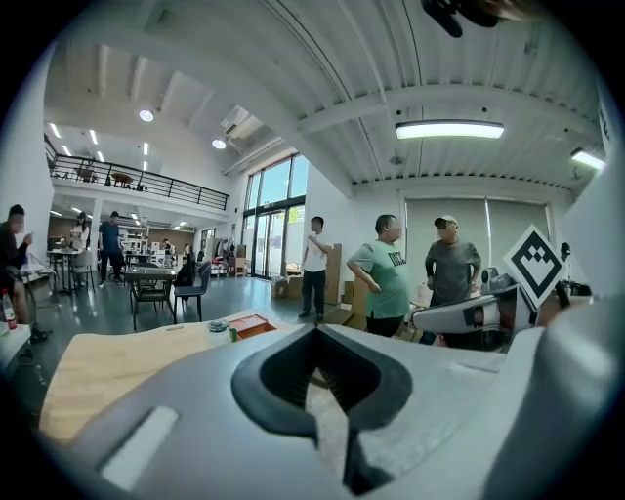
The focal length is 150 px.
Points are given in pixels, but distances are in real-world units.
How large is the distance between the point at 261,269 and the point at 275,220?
174.7 cm

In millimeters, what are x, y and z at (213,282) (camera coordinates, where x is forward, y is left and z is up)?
(3590, 2799, -841)

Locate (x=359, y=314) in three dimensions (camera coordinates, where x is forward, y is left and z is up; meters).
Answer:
(2.718, -0.890, -1.233)

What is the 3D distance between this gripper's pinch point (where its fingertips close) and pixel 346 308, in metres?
3.062

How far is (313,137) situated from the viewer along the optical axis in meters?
1.583

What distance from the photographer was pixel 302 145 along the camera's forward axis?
1.563 meters

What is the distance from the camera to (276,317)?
82.84 inches

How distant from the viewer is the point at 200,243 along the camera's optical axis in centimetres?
619.0

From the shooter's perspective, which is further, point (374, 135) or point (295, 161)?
point (295, 161)

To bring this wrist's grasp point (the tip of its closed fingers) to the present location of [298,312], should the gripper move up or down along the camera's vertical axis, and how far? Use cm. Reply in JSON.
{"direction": "down", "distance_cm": 96.9}

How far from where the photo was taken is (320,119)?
126.2cm

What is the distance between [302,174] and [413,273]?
13.041 feet

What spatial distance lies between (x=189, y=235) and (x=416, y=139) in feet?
30.578

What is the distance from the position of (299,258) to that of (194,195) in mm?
5005

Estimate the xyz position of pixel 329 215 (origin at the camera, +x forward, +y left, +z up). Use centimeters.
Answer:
(331.1, -34.3, 85.0)

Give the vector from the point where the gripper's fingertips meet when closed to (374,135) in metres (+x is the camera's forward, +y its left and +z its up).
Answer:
(1.437, -0.769, 1.578)

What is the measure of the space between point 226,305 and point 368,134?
3.395m

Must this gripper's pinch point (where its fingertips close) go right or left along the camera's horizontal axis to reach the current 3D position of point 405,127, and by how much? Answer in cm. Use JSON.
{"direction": "right", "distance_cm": 84.3}

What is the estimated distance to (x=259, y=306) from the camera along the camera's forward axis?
2498 millimetres

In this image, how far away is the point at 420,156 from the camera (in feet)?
5.602

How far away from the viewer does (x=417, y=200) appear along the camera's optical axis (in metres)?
2.510

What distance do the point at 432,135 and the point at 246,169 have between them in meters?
6.266

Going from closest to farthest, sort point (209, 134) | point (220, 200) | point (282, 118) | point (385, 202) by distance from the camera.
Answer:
point (282, 118) < point (385, 202) < point (209, 134) < point (220, 200)

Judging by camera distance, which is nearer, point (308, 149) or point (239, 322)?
point (239, 322)

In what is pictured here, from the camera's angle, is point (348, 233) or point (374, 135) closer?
point (374, 135)

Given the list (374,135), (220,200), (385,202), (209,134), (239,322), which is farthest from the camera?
(220,200)

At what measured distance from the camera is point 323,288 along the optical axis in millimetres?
2217
